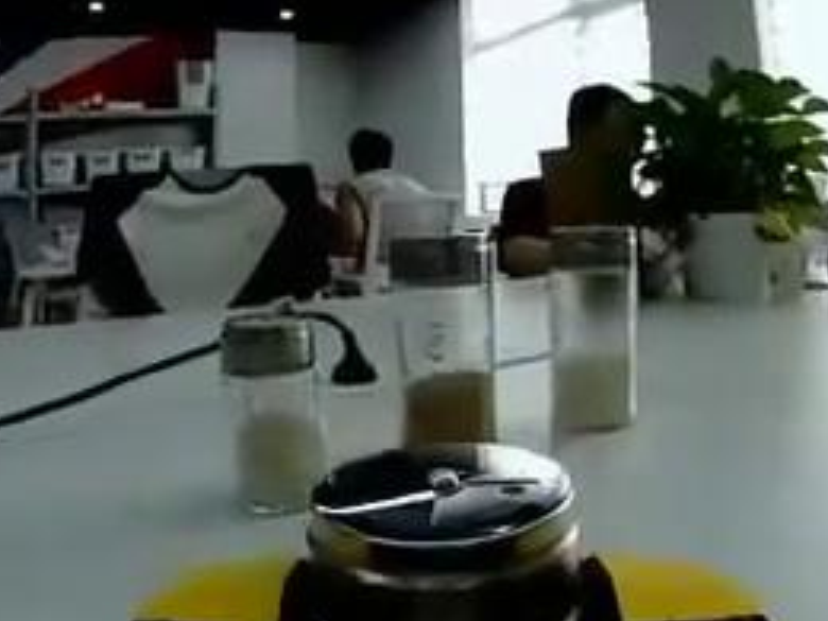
If a person carried the small labelled shaker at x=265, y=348 to the potted plant, would they be moving it farther from the camera or closer to the camera? -> farther
The seasoning bottle at x=593, y=300 needs to end up where the small labelled shaker at x=265, y=348 is; how far left/right, up/down and forward/back should it go by the camera's axes? Measure in m. -> left: 0.162, then down: 0.016, then back: 0.102
quick one: in the image, would the small labelled shaker go down or up to get to the potted plant? -> up
Look at the potted plant: is the small labelled shaker to its left or its right in the photo? -> left
Is the small labelled shaker too wide for a parallel gripper with a 0.09 meters stroke? Answer yes or no. -> no
